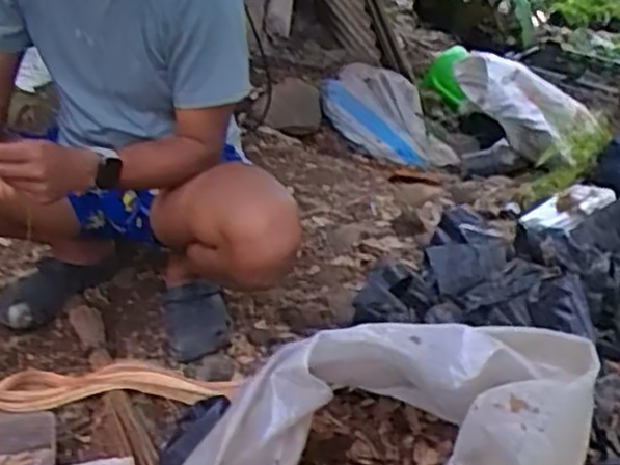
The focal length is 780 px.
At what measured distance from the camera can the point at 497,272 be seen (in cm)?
123.6

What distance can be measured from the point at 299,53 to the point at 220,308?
4.781 ft

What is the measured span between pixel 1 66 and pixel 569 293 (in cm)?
93.6

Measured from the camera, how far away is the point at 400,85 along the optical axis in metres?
2.41

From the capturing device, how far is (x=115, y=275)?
143.9 centimetres

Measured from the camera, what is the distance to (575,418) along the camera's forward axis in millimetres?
667

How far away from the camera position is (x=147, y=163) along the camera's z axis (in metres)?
1.16

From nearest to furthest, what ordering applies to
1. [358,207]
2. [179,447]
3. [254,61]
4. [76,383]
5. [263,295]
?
[179,447], [76,383], [263,295], [358,207], [254,61]

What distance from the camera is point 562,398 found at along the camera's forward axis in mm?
675

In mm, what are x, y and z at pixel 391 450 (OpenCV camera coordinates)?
(89, 241, 860)

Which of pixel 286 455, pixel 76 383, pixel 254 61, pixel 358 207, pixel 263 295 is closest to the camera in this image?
pixel 286 455

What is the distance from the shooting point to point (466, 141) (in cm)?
255.1

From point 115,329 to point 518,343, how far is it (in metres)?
0.78

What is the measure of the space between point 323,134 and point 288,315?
3.428 feet

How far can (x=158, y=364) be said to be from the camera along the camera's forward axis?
4.000 ft

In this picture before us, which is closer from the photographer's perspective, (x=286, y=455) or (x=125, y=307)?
(x=286, y=455)

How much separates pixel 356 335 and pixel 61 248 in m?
0.83

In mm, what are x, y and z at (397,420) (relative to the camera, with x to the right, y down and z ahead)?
(98, 212, 876)

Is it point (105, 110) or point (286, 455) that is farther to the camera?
point (105, 110)

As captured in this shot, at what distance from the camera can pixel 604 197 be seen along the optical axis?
1478mm

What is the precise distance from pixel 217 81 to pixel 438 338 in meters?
0.57

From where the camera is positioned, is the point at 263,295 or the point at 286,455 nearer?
the point at 286,455

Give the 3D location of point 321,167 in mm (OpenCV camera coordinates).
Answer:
(30, -169, 2028)
